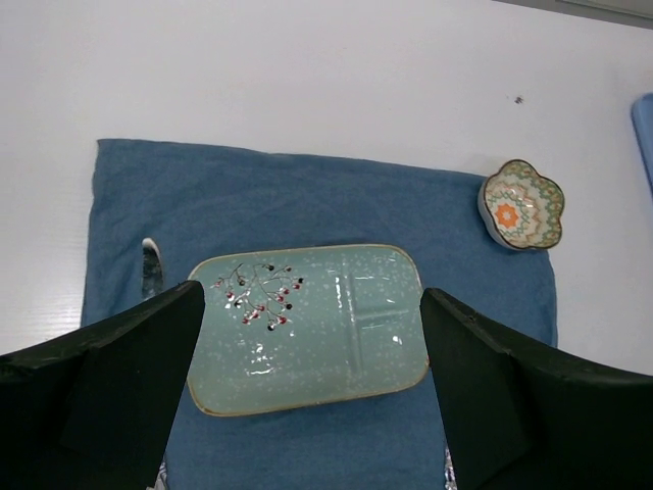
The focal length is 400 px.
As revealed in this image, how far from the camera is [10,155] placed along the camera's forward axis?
0.35m

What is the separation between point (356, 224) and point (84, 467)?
13.34 inches

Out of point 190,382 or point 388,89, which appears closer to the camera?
point 190,382

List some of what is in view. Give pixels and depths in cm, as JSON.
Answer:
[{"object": "plate", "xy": [357, 358], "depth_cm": 36.9}]

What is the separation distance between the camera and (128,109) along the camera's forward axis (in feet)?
1.25

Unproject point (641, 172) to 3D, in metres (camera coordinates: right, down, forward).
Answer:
(0.411, -0.100, 0.517)

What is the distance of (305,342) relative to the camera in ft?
1.19

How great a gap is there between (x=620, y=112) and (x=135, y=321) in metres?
0.65

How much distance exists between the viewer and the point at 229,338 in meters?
0.34

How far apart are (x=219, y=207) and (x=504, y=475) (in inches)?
13.15

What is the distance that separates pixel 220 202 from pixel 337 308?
0.484 feet

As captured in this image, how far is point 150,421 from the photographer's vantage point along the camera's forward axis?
10.7 centimetres

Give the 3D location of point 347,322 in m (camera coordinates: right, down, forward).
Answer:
(0.019, 0.068, 0.374)

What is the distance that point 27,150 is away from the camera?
13.93 inches

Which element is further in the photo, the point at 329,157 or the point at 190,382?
the point at 329,157

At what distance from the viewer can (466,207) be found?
0.44 metres

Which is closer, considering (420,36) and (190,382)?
(190,382)

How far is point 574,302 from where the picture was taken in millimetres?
449
